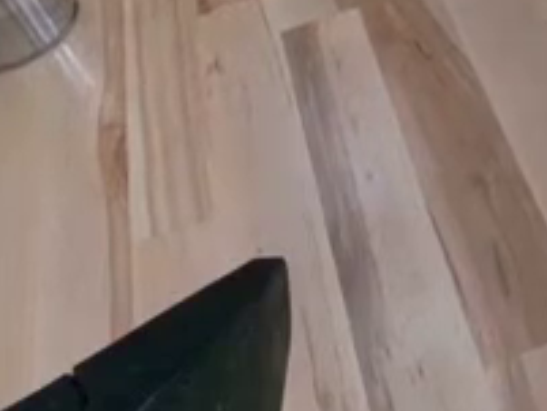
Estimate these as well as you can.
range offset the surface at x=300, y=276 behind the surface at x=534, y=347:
59 millimetres
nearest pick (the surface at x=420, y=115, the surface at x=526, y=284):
the surface at x=526, y=284
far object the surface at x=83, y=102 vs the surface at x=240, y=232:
the surface at x=83, y=102
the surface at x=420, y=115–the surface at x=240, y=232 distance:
100 millimetres
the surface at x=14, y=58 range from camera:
547 millimetres
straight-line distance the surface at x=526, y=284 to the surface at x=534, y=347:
28 millimetres
